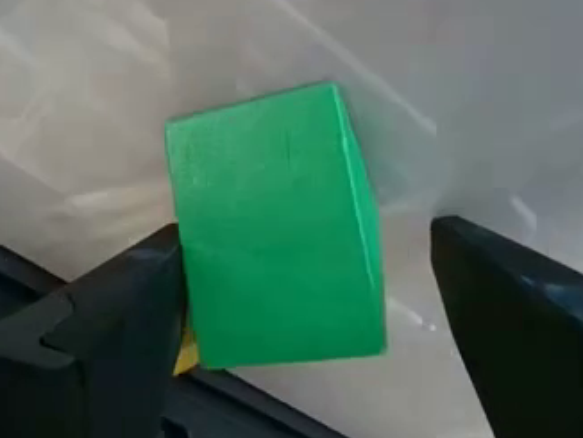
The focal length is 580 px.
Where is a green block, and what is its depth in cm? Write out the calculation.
Location: (278, 226)
Endpoints: (263, 95), (282, 363)
Apparent span = √((282 − 263)² + (363 − 95)²) = 269 px
Real span ≈ 4.3 cm
Depth = focal length × real span / apparent span = 580 × 4.3 / 269 = 9.3 cm
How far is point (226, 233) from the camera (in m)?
0.09
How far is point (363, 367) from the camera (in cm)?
14.1
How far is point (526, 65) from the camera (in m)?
0.08
